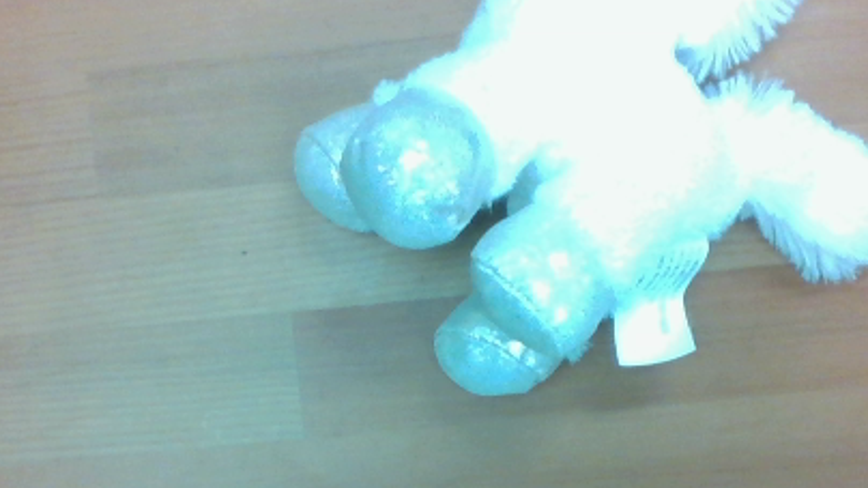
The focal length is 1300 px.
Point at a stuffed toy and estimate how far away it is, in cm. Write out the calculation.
Pixel: (619, 138)
Endpoints: (319, 208), (780, 86)
Size in the image = sqrt((780 - 319)**2 + (208 - 86)**2) = 477 px
Physical size ~ 15.2 cm
Depth = focal length * physical size / size in the image = 1300 * 15.2 / 477 = 41.4 cm
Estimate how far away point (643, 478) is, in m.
0.436
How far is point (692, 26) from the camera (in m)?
0.401
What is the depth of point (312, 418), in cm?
43.8
